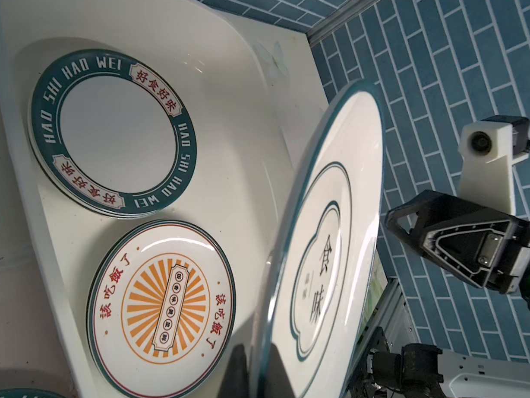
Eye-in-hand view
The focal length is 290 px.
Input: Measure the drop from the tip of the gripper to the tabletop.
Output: ~262 mm
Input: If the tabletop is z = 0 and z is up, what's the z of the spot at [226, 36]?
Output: ~82 mm
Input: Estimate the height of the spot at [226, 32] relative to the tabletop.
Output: ~85 mm
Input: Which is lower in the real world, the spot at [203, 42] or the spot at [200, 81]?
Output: the spot at [200, 81]
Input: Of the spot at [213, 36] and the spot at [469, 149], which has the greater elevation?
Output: the spot at [469, 149]
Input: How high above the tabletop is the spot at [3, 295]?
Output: ~0 mm
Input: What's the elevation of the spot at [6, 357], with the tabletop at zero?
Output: ~0 mm
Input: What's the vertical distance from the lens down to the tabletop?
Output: ~337 mm
